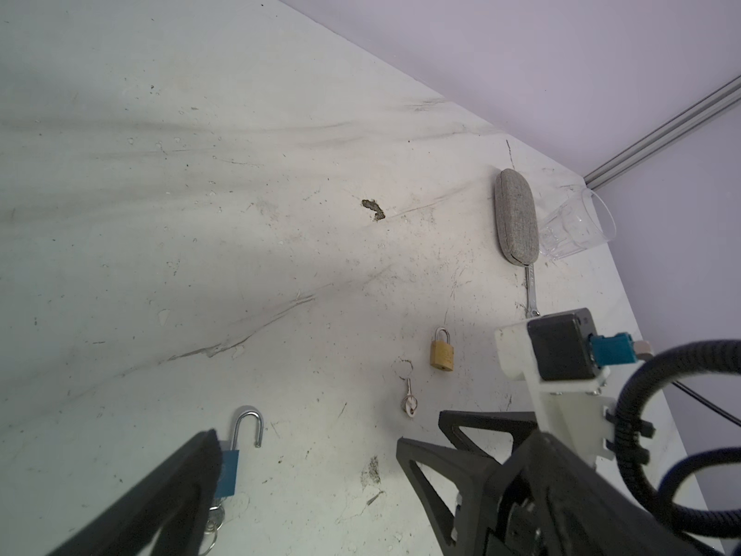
(1) If an editor dragged the two together until they overlapped, respecting occlusion by depth, which of the brass padlock at 442,350 or the blue padlock at 229,479 would get covered?
(a) the brass padlock (b) the blue padlock
Solution: a
(2) Rejecting the object shown higher in the frame, which of the brass padlock at 442,350 or the blue padlock at 229,479 would be chosen?
(a) the blue padlock (b) the brass padlock
Solution: a
(3) A box must be placed so both the brass padlock at 442,350 and the blue padlock at 229,479 are to its left in the image. Which one should it sit just beside, the brass padlock at 442,350 or the blue padlock at 229,479?
(a) the blue padlock (b) the brass padlock
Solution: b
(4) Would a coin placed midway between the blue padlock at 229,479 and the brass padlock at 442,350 be on the left of the brass padlock at 442,350 in the photo?
(a) yes (b) no
Solution: a
